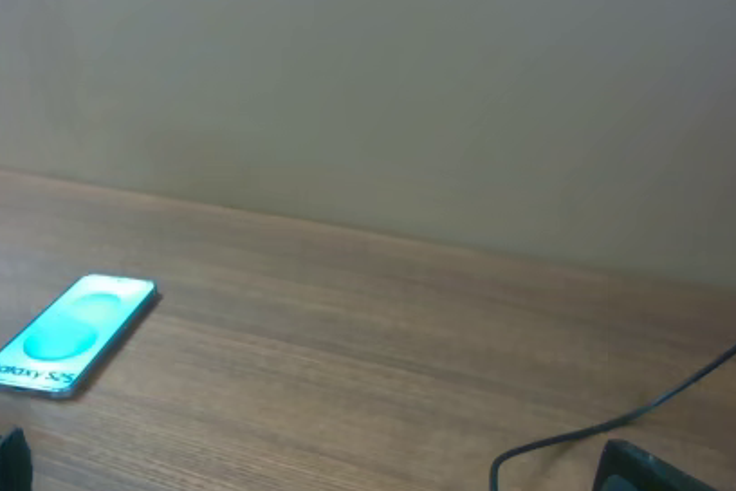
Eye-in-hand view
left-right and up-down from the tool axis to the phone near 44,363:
0.18 metres to the left, 0.16 metres down
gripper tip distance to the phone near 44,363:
0.34 metres
